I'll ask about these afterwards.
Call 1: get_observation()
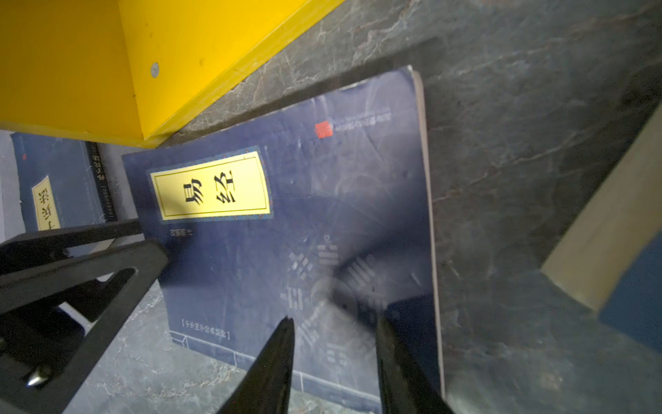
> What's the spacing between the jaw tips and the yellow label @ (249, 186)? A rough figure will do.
3 inches.
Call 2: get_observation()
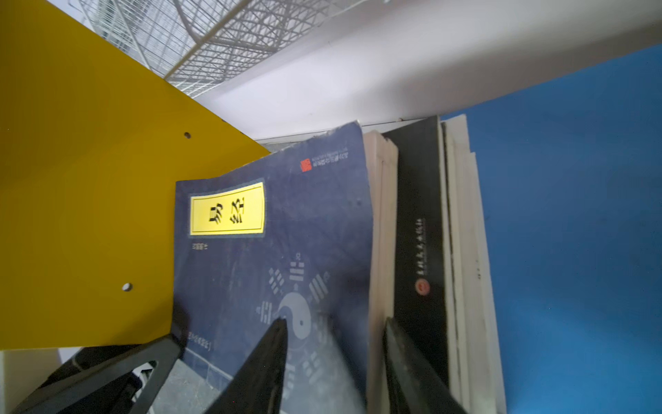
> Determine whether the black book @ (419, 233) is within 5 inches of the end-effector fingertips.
Yes.
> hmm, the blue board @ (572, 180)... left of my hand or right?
Right.
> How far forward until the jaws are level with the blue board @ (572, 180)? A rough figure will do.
3 inches.
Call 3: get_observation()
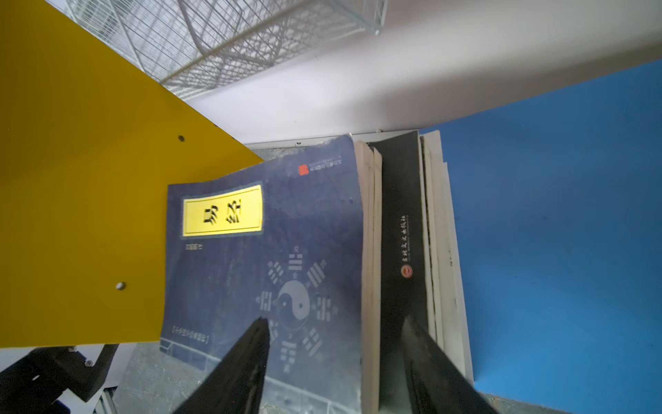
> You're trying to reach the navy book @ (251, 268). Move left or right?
Left.
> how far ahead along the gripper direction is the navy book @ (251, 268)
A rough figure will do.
2 inches.
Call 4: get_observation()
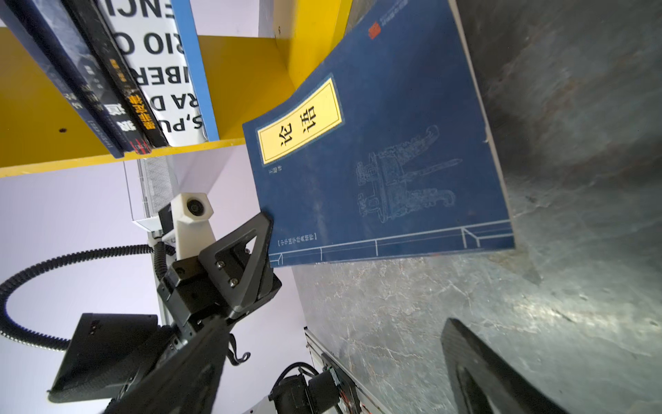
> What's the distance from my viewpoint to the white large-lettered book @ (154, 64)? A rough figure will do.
7 inches.
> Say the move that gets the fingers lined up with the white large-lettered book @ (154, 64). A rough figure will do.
Left: 6 inches, then up: 4 inches.
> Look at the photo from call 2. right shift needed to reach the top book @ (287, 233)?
No.
